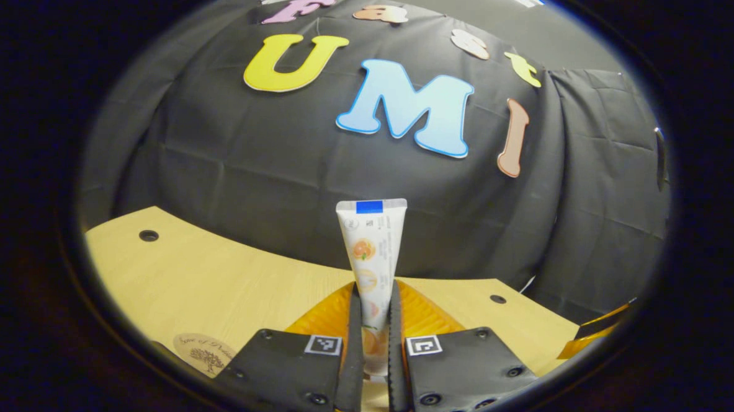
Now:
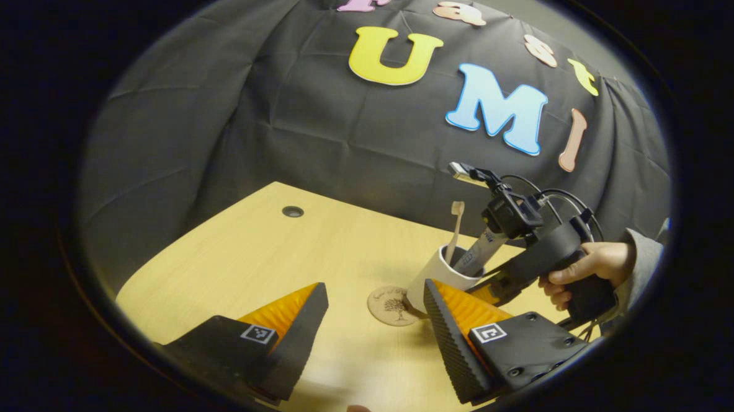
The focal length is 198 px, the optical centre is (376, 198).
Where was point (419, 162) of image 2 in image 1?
[300, 179]
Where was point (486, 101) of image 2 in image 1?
[390, 97]
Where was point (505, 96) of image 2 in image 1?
[416, 90]
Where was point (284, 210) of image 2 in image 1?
[141, 234]
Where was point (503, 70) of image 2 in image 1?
[417, 63]
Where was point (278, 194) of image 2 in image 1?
[147, 218]
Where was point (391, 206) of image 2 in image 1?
[272, 239]
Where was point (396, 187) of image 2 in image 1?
[275, 214]
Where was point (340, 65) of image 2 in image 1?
[237, 77]
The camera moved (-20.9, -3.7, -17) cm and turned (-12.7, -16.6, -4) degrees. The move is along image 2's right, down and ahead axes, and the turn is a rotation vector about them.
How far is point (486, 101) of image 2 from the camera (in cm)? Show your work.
In image 1: (390, 97)
Lens distortion: too large to triangulate
Depth ≈ 59.7 cm
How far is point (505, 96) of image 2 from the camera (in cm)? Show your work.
In image 1: (416, 90)
Lens distortion: too large to triangulate
Depth ≈ 57.4 cm
